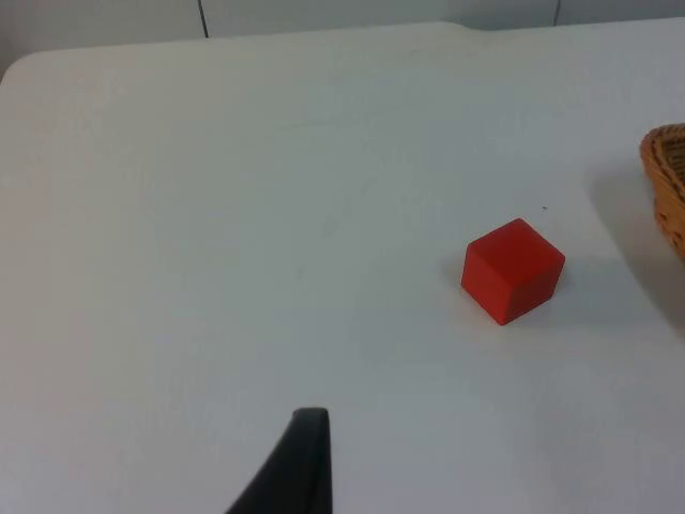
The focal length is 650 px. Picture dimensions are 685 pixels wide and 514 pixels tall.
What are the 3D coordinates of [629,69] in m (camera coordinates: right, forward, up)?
(0.292, 0.684, 0.206)

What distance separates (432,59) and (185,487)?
19.91 inches

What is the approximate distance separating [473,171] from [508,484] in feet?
0.942

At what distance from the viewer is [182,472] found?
410mm

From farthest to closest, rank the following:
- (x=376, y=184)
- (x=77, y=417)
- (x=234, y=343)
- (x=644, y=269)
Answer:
1. (x=376, y=184)
2. (x=644, y=269)
3. (x=234, y=343)
4. (x=77, y=417)

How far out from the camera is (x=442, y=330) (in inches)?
18.75

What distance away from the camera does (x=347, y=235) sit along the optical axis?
1.773 ft

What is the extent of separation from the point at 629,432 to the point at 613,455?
0.070 feet

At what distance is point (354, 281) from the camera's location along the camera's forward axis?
50.8 cm

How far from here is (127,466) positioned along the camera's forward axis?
1.355 feet

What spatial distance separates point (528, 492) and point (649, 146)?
0.912ft

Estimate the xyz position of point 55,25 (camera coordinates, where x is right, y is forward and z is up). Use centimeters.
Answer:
(-31.5, 71.7, 26.4)

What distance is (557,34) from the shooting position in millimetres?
731

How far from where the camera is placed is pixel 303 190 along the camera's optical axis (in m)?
0.577

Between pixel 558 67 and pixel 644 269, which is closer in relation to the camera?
pixel 644 269

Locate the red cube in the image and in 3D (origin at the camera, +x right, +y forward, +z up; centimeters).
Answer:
(513,270), at (11.4, 45.0, -0.1)

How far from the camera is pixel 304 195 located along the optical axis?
57.3 cm

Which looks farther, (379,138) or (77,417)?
(379,138)
